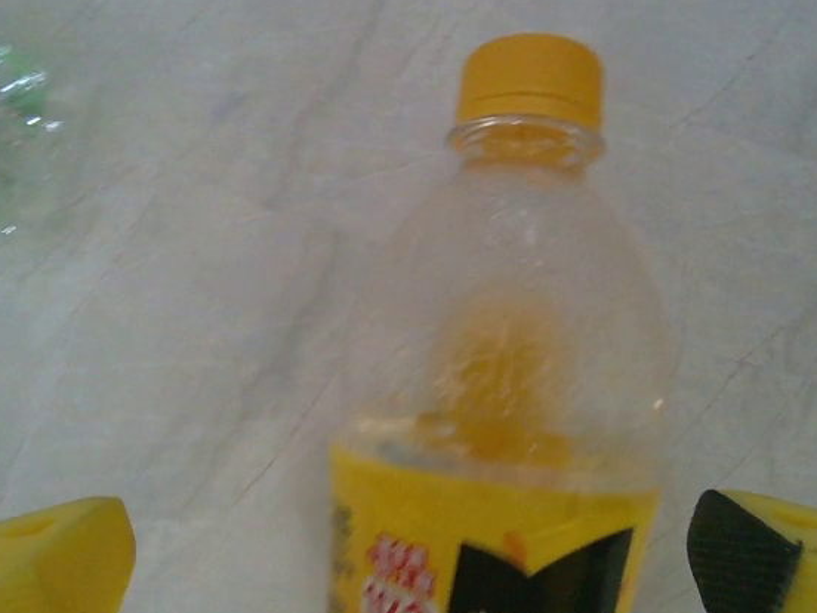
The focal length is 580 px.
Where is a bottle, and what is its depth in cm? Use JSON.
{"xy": [495, 455], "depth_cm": 9.0}
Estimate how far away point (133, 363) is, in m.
0.168
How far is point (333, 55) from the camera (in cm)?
16.9
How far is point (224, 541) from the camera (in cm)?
15.7
